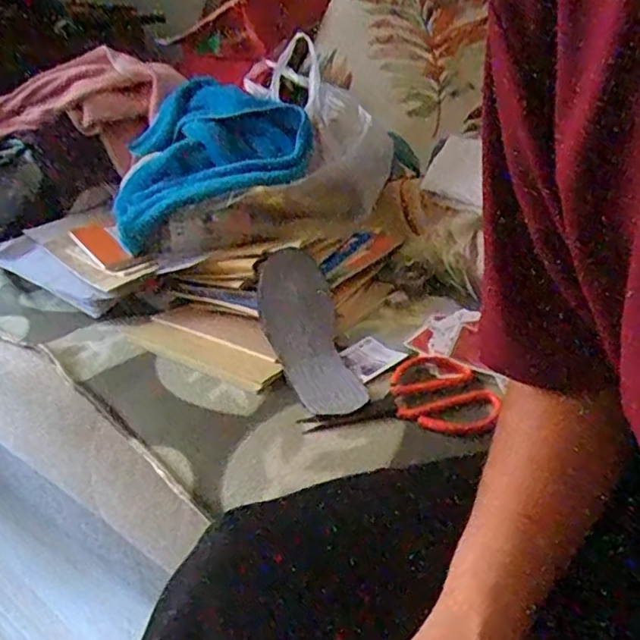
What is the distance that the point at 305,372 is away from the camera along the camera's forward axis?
579mm

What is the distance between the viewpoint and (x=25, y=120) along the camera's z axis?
33.67 inches

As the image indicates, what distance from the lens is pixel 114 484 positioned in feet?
1.840

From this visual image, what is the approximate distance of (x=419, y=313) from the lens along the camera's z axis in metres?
0.695

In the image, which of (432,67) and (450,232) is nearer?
(450,232)

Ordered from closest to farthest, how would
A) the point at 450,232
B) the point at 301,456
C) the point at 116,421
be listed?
the point at 301,456 < the point at 116,421 < the point at 450,232

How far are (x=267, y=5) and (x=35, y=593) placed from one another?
39.00 inches

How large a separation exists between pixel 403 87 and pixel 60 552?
0.825m

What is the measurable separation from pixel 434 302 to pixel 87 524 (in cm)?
53.6

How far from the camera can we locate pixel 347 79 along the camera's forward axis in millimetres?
933

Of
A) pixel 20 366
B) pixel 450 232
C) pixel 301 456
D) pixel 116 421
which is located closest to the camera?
pixel 301 456

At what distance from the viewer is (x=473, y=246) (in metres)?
0.718

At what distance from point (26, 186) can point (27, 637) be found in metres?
0.632

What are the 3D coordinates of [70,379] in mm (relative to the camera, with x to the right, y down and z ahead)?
(-244, 58, 591)

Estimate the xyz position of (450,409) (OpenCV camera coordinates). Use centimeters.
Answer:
(11.5, 7.9, 53.1)

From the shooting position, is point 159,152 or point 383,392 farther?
point 159,152

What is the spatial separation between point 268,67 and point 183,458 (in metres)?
0.629

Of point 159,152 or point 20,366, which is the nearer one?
point 20,366

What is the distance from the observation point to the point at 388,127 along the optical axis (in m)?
0.849

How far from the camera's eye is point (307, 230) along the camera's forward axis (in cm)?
73.8

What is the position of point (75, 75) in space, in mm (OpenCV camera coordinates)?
(-363, -363, 900)

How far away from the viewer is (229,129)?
791 mm

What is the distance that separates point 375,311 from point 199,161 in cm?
30.0
